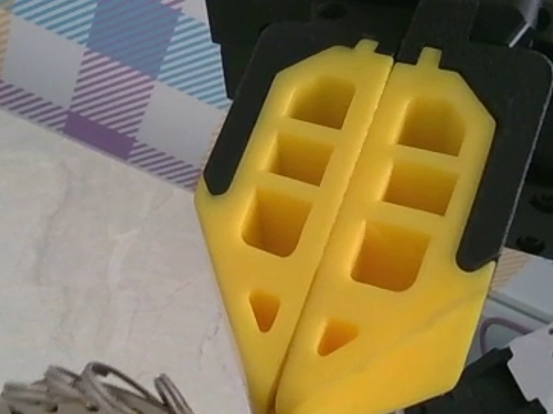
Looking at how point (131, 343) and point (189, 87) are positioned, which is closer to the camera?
point (131, 343)

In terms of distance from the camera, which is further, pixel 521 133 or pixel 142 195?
pixel 142 195

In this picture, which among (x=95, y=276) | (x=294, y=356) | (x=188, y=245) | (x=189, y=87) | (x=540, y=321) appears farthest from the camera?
(x=540, y=321)

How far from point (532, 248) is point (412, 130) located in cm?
6.5

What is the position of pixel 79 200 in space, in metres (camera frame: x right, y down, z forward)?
(-0.201, -0.007, 0.608)

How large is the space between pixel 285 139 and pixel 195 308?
1.578ft

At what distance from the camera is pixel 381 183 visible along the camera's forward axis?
0.318 feet

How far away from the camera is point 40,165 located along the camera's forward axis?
2.032 ft

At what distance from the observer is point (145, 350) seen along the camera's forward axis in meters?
0.506

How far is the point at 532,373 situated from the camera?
45.1cm

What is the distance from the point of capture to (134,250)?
0.589 m

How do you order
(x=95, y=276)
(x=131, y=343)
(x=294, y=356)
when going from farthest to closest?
(x=95, y=276)
(x=131, y=343)
(x=294, y=356)

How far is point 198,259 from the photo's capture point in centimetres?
61.9

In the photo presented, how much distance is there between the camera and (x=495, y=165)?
0.094 m

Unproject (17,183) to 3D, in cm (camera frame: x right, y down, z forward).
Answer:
(-25.7, -2.3, 58.6)

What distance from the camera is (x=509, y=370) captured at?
1.530 ft

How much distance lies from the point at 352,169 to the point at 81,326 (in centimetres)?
44.9

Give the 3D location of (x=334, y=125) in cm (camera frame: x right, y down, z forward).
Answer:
(1.0, -1.5, 11.0)

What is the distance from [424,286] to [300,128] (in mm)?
34

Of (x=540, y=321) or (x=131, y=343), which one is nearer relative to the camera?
(x=131, y=343)

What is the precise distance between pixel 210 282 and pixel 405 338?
1.720ft

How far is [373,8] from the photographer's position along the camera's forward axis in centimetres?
12.3
